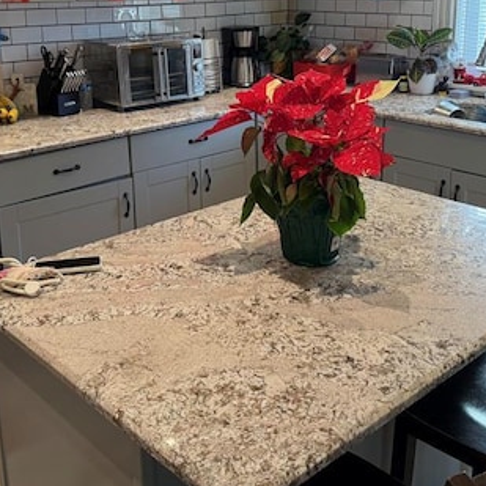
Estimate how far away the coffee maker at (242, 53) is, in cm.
415.2
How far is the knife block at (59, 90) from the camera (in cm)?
335.2
